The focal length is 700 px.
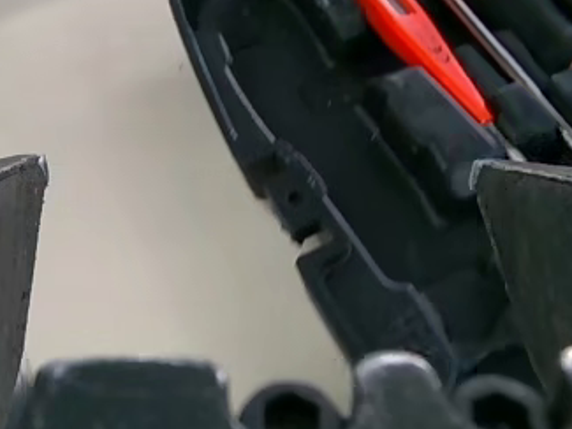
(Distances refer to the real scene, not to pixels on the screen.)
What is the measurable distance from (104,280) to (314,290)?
6.7 centimetres

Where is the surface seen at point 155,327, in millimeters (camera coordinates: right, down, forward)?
(-39, 33, 207)

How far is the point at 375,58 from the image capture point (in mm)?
241

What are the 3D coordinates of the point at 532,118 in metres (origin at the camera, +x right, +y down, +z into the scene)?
(0.072, -0.029, 0.213)

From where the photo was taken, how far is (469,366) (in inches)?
7.30

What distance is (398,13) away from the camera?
0.238 meters

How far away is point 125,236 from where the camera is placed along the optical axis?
0.222m

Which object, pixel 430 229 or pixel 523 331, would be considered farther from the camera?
pixel 430 229

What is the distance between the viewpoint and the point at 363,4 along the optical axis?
0.241 m

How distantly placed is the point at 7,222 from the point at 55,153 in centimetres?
16.5

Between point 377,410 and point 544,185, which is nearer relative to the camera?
point 377,410

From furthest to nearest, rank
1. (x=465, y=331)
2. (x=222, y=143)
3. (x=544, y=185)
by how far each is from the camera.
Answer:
(x=222, y=143) → (x=465, y=331) → (x=544, y=185)

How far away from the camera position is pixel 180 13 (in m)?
0.239

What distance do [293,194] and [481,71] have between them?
7.5cm

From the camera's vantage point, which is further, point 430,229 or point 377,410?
point 430,229

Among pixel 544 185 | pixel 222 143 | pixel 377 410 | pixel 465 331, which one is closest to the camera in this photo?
pixel 377 410

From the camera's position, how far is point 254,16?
0.827ft

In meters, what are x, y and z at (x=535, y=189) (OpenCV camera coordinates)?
(0.030, -0.003, 0.088)

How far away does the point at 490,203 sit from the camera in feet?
0.337

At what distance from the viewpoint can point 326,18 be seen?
0.240m

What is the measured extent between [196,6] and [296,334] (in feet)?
0.403

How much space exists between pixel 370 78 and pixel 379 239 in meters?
0.058

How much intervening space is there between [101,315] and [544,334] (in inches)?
5.86
